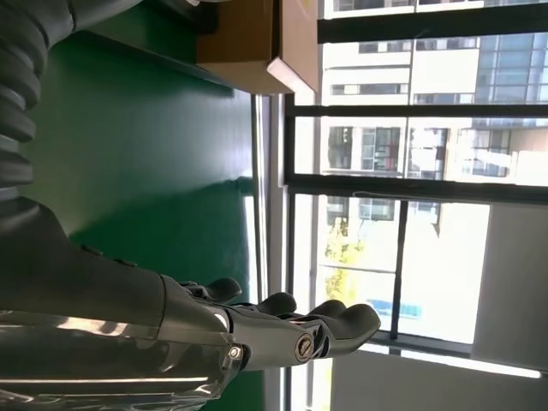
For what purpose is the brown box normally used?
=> Storing or transporting items
How much distance separates the camera from point (x=500, y=95)? (in feet) Just the number.
=> 8.1
Which one is closer to the lens, point (x=489, y=39) or point (x=328, y=278), in this image?
=> point (x=489, y=39)
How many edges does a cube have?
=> Twelve edges
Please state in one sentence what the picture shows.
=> The picture shows a sideways view of a dark robotic hand above a green surface with a cardboard box, beside large windows that look out on buildings.
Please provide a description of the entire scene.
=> A dark robotic hand with several fingers extends over a green surface, on which a brown cardboard box rests. Beyond the surface, large dark-framed windows let in bright daylight and reveal buildings outside. The view appears to be turned on its side.
How far off is the point at (x=150, y=163) from whoever took this picture? (in feet) Just the number.
=> 1.7
